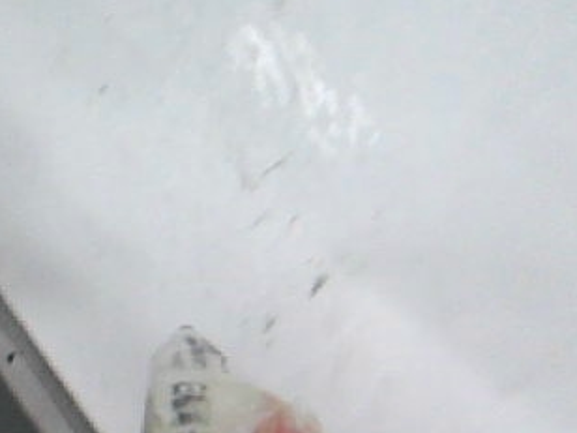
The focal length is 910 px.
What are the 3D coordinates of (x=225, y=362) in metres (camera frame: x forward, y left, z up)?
(0.269, 0.018, -0.043)

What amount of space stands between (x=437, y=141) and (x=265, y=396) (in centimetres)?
8.3

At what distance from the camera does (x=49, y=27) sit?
0.324 m

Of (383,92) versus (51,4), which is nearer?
(383,92)

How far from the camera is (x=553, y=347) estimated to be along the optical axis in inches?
8.89

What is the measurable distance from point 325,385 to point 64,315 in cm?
10.4

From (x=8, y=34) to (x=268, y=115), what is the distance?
122 mm

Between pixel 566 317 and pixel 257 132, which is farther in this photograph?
pixel 257 132

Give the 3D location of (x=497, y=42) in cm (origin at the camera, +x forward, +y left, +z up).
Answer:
(23.9, -5.1, 4.3)

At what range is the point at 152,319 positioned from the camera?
29.0 centimetres

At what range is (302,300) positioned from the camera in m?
0.263

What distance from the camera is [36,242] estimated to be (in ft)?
1.050

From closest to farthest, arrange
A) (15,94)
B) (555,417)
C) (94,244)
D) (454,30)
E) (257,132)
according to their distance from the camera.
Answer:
(555,417)
(454,30)
(257,132)
(94,244)
(15,94)

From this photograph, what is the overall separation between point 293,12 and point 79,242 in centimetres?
10.6

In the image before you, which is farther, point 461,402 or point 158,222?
point 158,222

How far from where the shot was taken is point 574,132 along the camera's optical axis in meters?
0.227

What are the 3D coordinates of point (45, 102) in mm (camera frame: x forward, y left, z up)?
(322, 86, 41)

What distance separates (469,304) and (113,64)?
145 millimetres

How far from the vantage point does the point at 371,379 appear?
0.818 feet

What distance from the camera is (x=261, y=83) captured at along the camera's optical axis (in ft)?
0.903

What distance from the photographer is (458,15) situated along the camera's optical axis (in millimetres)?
245

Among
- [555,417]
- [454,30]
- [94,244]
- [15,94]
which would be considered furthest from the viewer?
[15,94]

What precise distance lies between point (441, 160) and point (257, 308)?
69 mm
